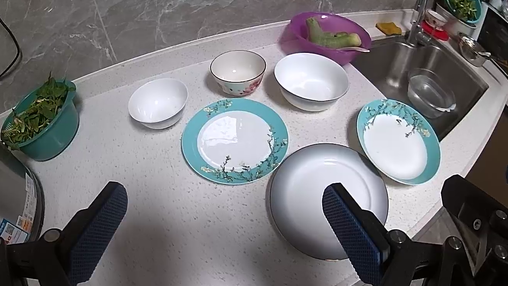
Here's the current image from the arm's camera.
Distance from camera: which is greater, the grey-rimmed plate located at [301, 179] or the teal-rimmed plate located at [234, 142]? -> Looks like the teal-rimmed plate.
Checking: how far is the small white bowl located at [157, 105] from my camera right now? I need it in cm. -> 51 cm or so.
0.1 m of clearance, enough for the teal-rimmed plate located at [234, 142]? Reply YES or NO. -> NO.
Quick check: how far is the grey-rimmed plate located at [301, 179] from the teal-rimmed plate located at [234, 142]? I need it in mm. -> About 147 mm apart.
